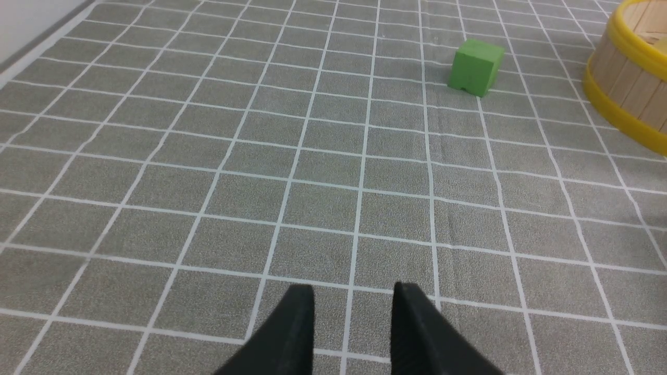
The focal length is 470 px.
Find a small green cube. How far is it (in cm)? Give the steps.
Position in the image: (478, 59)
Endpoints: (467, 91), (483, 41)
Apparent size = √((483 − 467)² + (91 − 41)²) = 52 px
Physical size ≈ 4.6 cm
Distance from the camera = focal length × physical size ÷ apparent size = 470 × 4.6 ÷ 52 = 41.6 cm
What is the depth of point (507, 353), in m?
0.237
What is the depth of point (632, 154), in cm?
37.8
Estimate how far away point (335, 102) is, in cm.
39.7
